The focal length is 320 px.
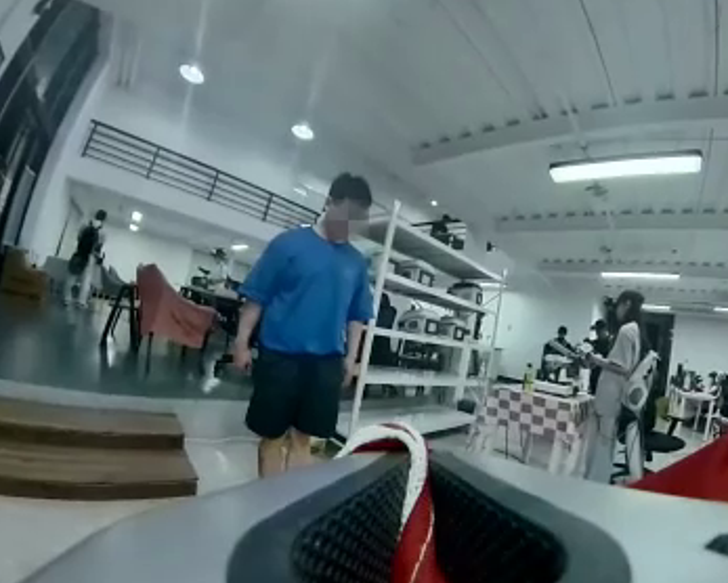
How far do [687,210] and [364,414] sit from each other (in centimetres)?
422.1

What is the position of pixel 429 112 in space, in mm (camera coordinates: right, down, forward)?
(532, -1583, 2525)

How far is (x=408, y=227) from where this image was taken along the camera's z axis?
8.138ft

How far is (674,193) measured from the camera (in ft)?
7.638

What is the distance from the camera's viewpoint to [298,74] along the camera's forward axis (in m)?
2.383

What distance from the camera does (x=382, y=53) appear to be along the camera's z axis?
1982mm

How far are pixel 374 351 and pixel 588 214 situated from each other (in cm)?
318.9

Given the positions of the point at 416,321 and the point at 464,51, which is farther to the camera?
the point at 416,321

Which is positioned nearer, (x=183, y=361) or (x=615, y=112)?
(x=615, y=112)

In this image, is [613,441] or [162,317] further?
[162,317]

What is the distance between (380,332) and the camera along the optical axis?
2.341 m

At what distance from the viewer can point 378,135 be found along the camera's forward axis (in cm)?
298.8

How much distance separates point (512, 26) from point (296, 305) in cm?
201.9

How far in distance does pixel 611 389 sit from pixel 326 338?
74.22 inches

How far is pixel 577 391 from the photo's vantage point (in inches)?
80.52

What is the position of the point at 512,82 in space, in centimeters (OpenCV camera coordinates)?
(103.3, -153.8, 189.5)

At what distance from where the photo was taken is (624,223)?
3.043 metres
